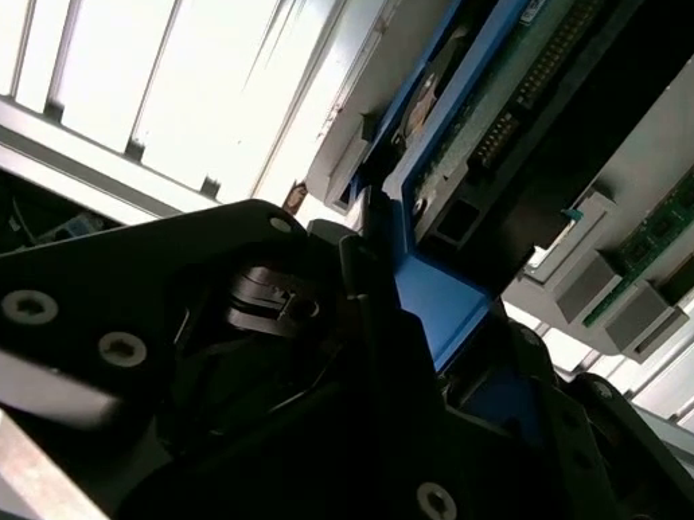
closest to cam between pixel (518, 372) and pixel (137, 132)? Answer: Pixel (518, 372)
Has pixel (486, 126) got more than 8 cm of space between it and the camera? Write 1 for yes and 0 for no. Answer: 1
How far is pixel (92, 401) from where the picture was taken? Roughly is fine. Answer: Around 6 cm
